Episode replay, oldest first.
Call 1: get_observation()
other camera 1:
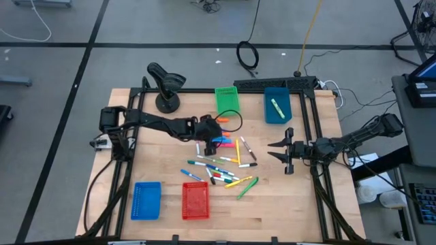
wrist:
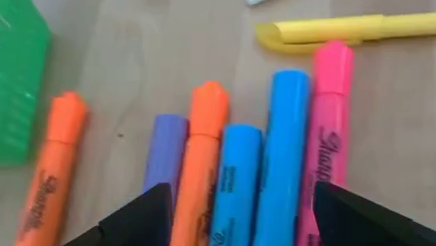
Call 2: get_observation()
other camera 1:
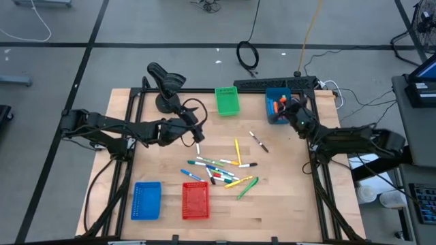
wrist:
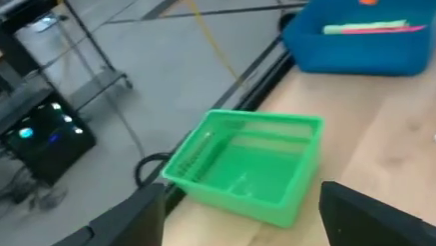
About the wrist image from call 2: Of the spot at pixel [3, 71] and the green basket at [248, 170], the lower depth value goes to the green basket at [248, 170].
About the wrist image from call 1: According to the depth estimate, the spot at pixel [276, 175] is 0.134m from the camera.
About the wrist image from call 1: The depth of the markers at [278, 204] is 0.130m.
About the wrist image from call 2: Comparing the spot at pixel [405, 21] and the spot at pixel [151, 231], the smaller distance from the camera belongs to the spot at pixel [151, 231].
